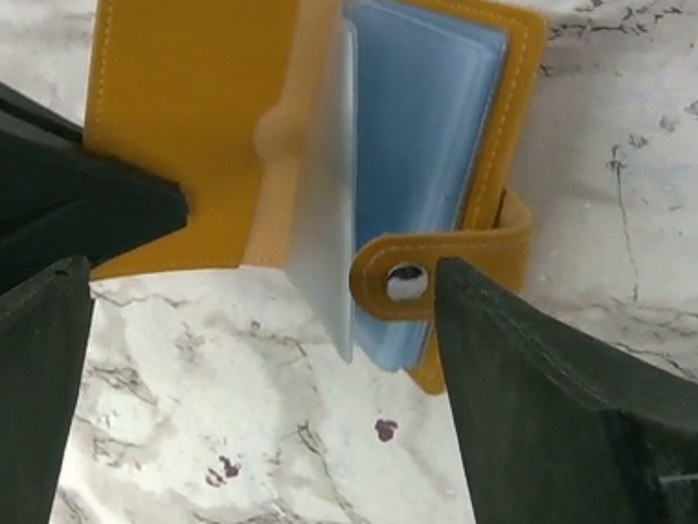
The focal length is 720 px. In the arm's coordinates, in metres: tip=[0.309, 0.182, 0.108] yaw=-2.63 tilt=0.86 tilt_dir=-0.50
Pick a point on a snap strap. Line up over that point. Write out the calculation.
Snap strap: pixel (405, 280)
Going straight down, the gripper lands at: (371, 223)
Offset right in the picture ≈ 0.021 m
Offset up in the picture ≈ -0.005 m
Picture right, in the arm's axes = (cos(yaw), sin(yaw)) = (cos(-2.63), sin(-2.63)) = (-0.872, -0.490)
Picture up, in the arm's axes = (-sin(yaw), cos(yaw)) = (0.490, -0.872)
Move = offset right * picture right + offset up * picture up = 0.021 * (-0.872, -0.490) + (-0.005) * (0.490, -0.872) = (-0.021, -0.006) m
New position = tip + move = (0.309, 0.182) + (-0.021, -0.006) = (0.288, 0.176) m
Length of the move = sqrt((-0.021)^2 + (-0.006)^2) = 0.022 m
Lined up already (within 0.02 m)? 0.022 >= 0.02, so no
